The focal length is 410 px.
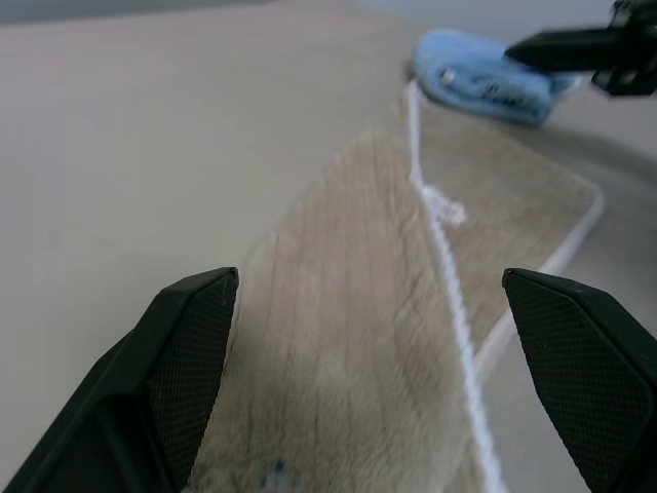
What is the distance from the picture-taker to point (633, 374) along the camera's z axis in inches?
2.36

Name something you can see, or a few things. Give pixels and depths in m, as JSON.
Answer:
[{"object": "towel", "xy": [339, 390], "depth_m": 0.156}]

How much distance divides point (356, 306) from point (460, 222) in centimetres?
10.6

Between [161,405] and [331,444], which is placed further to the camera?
[331,444]

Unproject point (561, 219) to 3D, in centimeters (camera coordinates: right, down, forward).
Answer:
(16.6, -2.2, 28.8)

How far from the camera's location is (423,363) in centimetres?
17.0

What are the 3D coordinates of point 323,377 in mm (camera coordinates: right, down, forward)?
(-2, 51, 160)

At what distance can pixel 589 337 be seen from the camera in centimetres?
7.0

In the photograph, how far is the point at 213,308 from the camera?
0.282ft

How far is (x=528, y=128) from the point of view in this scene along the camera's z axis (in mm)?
414

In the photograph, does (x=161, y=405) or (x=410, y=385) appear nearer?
(x=161, y=405)

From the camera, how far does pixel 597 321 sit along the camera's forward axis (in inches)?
2.73

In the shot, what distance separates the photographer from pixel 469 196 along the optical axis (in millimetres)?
285

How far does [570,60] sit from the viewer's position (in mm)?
292

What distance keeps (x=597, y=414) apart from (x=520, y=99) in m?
0.422

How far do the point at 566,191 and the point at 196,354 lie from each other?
33.3 cm

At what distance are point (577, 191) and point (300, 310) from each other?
0.266m
